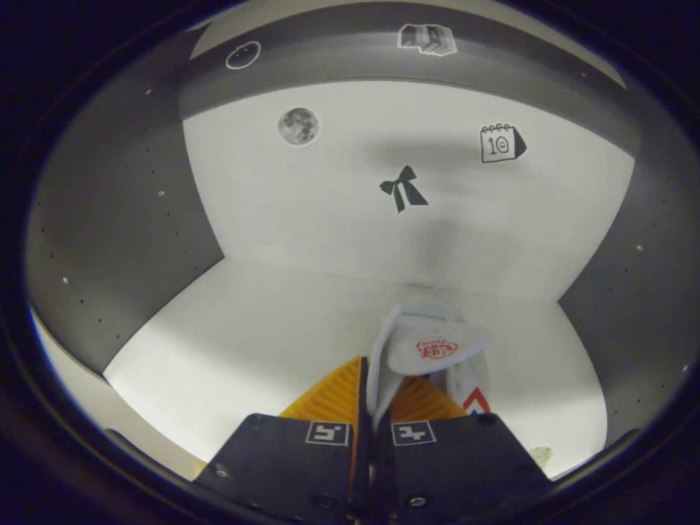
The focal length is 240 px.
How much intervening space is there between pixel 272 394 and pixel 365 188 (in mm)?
209

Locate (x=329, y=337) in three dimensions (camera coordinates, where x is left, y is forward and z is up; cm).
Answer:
(1.9, 20.5, -7.9)

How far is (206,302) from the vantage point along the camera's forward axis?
23.9 cm

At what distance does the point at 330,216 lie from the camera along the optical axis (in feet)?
0.748

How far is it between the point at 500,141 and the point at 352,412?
220 mm

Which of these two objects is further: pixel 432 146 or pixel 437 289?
pixel 437 289

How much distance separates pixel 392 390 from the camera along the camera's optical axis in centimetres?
9.7

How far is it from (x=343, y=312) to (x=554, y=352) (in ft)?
0.799

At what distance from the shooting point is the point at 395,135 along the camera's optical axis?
0.156 meters

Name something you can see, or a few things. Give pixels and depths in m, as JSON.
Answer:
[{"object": "white shelf", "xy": [251, 342], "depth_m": 0.193}]

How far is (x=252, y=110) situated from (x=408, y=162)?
0.517ft

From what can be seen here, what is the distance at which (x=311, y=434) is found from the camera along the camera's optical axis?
0.057 meters

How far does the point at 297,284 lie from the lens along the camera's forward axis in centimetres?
27.6

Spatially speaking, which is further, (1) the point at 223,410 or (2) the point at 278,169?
(2) the point at 278,169

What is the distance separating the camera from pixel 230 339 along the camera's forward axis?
0.635ft

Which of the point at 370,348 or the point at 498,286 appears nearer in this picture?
the point at 370,348

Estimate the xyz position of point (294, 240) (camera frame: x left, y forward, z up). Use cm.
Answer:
(6.5, 26.4, 2.9)

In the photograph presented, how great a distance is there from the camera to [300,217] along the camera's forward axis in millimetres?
239
